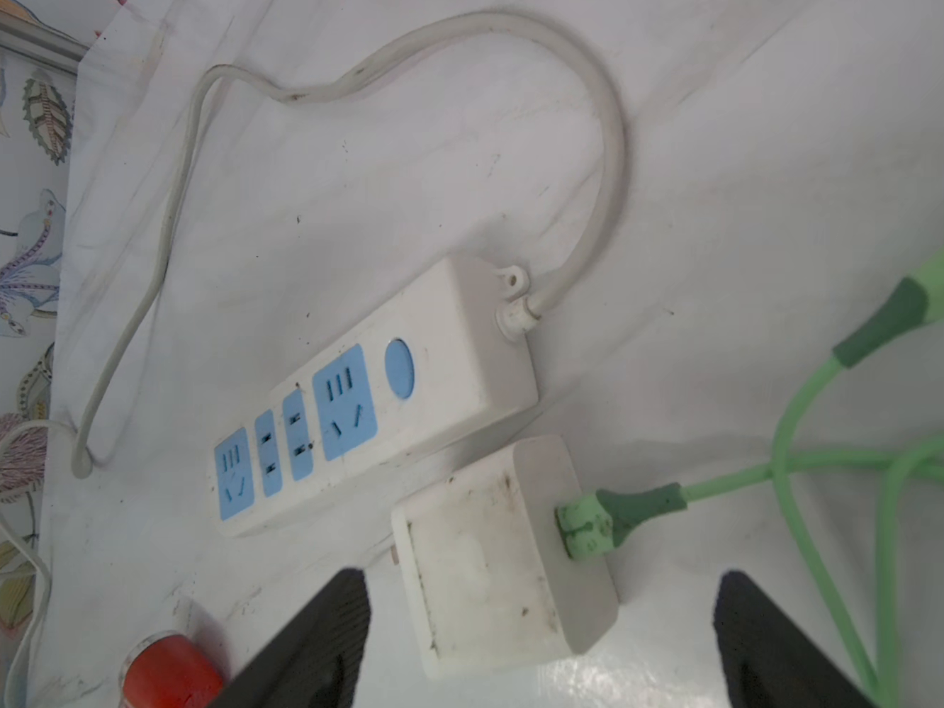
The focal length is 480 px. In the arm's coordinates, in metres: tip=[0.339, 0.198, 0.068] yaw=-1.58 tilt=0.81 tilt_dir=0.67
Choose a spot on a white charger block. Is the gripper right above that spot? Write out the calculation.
White charger block: pixel (504, 561)
Spot straight below the gripper: (650, 541)
Gap right in the picture ≈ -0.028 m
Gap up in the picture ≈ -0.002 m
Picture right, in the arm's axes = (cos(yaw), sin(yaw)) = (cos(-1.58), sin(-1.58)) = (-0.009, -1.000)
Picture up, in the arm's axes = (-sin(yaw), cos(yaw)) = (1.000, -0.009)
Move = gap right × picture right + gap up × picture up = -0.028 × (-0.009, -1.000) + (-0.002) × (1.000, -0.009) = (-0.002, 0.028) m
New position = tip + move = (0.339, 0.198) + (-0.002, 0.028) = (0.337, 0.226) m
Distance to move = √((-0.002)² + 0.028²) = 0.028 m
Lined up (within 0.02 m)? 0.028 ≥ 0.02, so no
